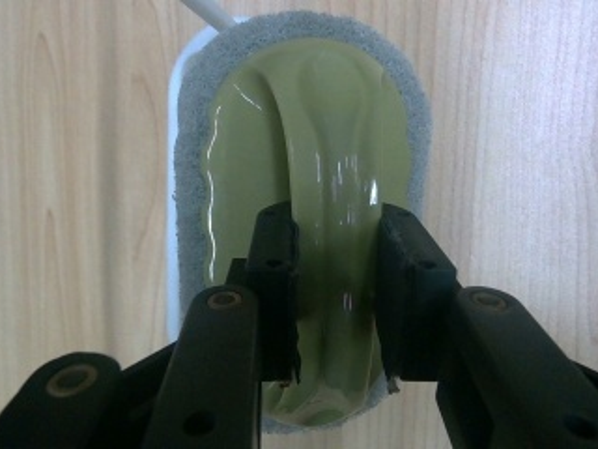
Which has the lower depth value, the surface at (53, 178) or the surface at (221, 304)?
Answer:
The surface at (221, 304)
Between the surface at (242, 161) and the surface at (27, 302), how much farther out is the latter? Use mm. Roughly is fine.
Answer:
130 mm
Could you tell me how far apart the surface at (221, 304) and the surface at (27, 302) really are? Use mm. Roughly is fine.
Answer:
227 mm
From the surface at (114, 388), how far is the surface at (53, 178)? Use mm. Roughly is fine.
Answer:
210 mm
Pick the nearer of the surface at (522, 246) and the surface at (66, 81).
Answer:
The surface at (522, 246)
